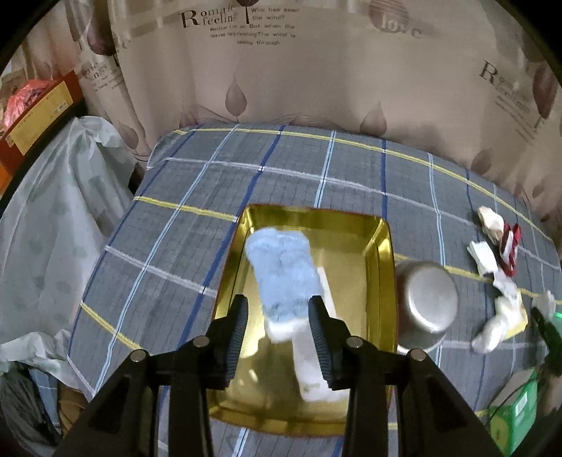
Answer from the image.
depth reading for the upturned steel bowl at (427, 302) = 185 millimetres.
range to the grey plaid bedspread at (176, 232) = 293 millimetres.
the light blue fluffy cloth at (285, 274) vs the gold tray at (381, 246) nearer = The light blue fluffy cloth.
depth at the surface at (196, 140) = 407 millimetres.
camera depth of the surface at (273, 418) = 171 millimetres.
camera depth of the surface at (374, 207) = 296 millimetres.
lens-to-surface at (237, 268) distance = 241 millimetres.
